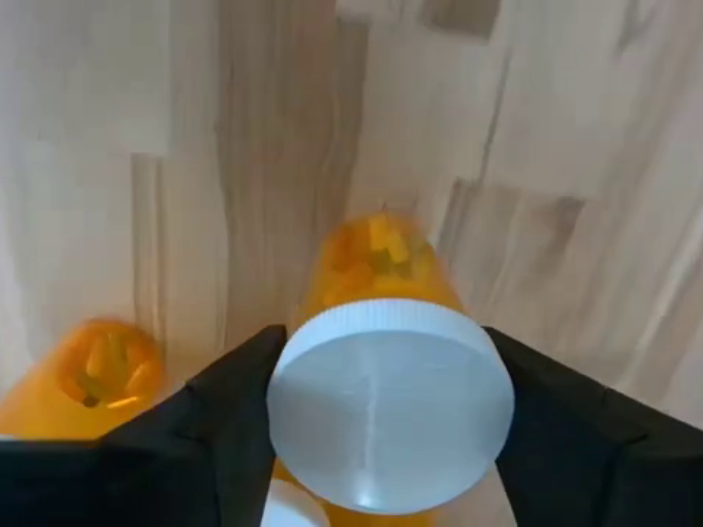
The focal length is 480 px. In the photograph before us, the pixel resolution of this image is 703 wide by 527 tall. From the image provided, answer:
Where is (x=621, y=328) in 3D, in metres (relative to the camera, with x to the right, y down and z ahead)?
(0.103, 0.025, 0.181)

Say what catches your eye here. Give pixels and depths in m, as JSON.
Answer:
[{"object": "medicine bottle", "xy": [378, 381], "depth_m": 0.077}]

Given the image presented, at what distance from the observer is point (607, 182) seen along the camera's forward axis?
0.16 metres

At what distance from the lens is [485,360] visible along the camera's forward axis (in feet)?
0.25

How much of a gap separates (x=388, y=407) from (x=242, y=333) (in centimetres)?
10.8

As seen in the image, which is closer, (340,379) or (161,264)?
(340,379)

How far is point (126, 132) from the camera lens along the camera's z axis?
14.5 centimetres

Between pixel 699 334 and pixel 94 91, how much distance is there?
23.0 cm

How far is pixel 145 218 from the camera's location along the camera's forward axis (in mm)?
156

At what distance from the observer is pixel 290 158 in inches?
5.93

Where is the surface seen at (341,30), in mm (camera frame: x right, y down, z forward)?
(-3, -67, 136)

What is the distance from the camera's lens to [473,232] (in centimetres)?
16.3

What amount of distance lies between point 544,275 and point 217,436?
0.14 m

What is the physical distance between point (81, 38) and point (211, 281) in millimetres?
83

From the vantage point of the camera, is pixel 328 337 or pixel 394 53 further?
pixel 394 53

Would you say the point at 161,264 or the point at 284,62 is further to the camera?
the point at 161,264

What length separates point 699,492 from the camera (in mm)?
48

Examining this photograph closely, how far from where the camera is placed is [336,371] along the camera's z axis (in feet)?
0.25
